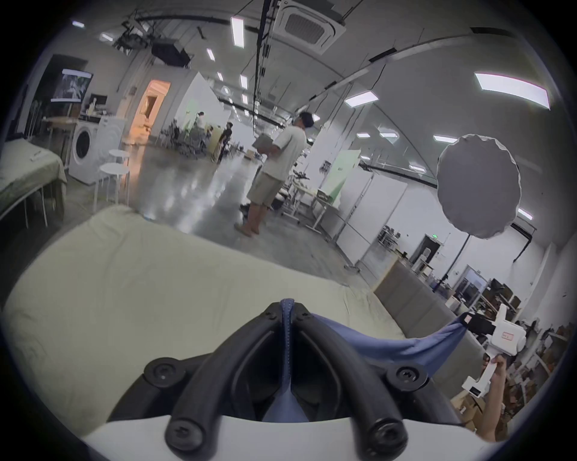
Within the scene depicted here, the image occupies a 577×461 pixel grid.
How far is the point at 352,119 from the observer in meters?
5.008

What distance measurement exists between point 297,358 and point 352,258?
3.236 metres

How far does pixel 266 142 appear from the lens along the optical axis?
1658 mm

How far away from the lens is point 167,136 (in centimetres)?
413.3

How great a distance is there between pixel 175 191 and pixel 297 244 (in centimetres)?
215.1

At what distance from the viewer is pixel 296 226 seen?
3.578 meters

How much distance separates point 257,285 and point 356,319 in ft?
1.980

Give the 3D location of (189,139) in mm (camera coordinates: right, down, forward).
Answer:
(-3155, -2923, 4337)

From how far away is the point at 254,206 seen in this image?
6.781 ft

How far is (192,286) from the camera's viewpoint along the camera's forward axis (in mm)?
560

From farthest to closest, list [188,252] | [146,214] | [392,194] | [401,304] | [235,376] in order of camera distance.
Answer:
[392,194]
[146,214]
[401,304]
[188,252]
[235,376]

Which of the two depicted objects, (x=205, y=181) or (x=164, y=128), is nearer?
(x=205, y=181)

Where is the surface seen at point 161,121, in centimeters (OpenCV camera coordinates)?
(-436.7, -376.8, 395.7)

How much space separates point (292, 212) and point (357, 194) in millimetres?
1538

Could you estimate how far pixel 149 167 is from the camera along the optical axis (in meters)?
2.504

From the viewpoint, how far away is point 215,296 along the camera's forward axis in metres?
0.584

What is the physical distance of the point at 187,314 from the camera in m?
0.448

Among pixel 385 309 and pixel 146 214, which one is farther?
pixel 146 214

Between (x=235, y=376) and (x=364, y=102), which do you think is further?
(x=364, y=102)

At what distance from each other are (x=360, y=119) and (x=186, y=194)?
6038mm

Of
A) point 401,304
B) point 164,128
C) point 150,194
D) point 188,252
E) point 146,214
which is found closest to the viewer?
point 188,252

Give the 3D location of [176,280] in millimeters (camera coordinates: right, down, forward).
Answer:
(-425, 185, 540)

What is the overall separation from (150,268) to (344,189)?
13.625 ft
